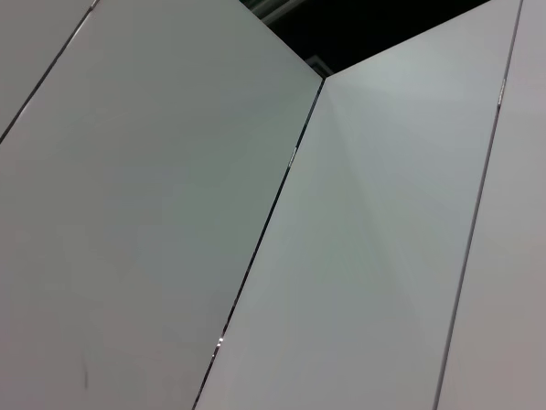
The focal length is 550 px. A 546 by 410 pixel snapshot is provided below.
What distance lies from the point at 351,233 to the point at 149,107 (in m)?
0.35

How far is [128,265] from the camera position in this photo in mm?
771

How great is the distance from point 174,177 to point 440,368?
46.9 cm

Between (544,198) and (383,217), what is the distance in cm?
21.5

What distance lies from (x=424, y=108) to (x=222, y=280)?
394 millimetres

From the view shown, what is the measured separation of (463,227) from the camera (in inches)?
24.33

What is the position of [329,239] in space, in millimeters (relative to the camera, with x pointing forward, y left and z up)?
(790, -81, -49)

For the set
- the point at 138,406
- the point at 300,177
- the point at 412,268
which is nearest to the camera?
the point at 412,268

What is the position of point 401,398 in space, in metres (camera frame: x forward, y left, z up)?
(0.569, -0.132, -0.199)

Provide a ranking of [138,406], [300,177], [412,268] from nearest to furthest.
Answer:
[412,268], [138,406], [300,177]

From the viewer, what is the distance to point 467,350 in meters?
0.54

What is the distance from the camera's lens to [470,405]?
1.666 ft

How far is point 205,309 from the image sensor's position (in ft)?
2.74

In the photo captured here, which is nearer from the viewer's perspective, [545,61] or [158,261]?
[545,61]

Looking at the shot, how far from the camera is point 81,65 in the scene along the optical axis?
771 millimetres

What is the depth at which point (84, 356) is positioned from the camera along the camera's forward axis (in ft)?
2.37

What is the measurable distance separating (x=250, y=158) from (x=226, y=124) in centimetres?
6.9

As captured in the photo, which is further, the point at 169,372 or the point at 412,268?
the point at 169,372

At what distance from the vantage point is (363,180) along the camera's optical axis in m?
0.80

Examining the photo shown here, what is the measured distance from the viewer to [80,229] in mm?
739

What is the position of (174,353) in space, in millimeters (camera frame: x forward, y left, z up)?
(795, 141, -212)

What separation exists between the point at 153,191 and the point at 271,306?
0.785 feet

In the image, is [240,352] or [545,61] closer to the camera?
[545,61]
